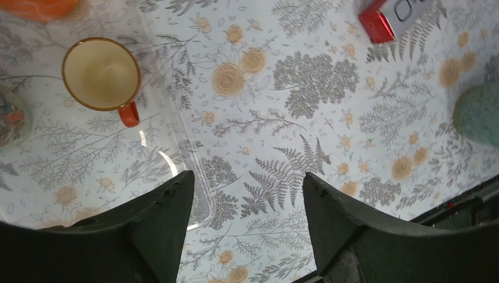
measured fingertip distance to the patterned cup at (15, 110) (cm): 24.4
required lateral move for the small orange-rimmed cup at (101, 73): left
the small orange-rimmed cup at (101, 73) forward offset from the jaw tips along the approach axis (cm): 12.2
